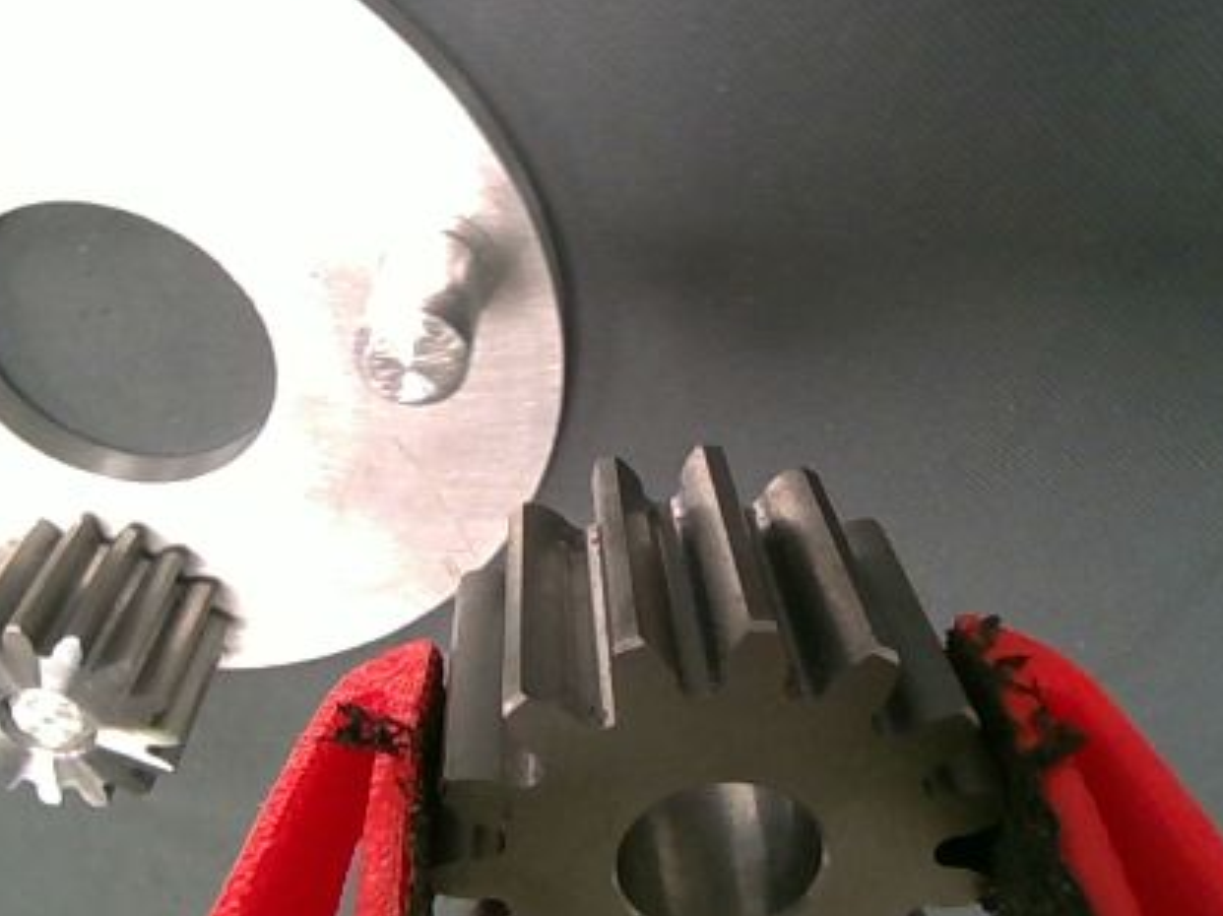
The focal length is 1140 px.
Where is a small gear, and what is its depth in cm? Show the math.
Location: (66, 672)
Edges: (19, 781), (125, 531)
Size in pixels = √((125 - 19)² + (781 - 531)²) = 272 px
Actual size ≈ 4.2 cm
Depth = focal length · actual size / size in pixels = 1140 · 4.2 / 272 = 17.6 cm
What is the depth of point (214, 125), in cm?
15.0
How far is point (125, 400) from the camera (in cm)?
18.1
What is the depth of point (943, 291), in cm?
16.5
